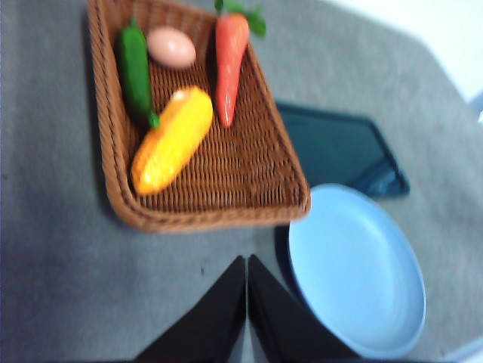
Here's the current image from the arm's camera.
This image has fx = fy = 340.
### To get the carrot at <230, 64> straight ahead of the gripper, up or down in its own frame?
up

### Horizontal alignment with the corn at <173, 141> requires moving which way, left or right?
left

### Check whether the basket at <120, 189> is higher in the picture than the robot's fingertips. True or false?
true

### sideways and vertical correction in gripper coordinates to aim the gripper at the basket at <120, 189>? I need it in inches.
3.7 in to the left, then 0.9 in down

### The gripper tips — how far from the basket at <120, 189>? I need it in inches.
6.5 in

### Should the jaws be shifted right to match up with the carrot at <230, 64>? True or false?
false

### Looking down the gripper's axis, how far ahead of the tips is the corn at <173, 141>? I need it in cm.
19.8 cm

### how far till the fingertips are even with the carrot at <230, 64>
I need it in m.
0.331 m

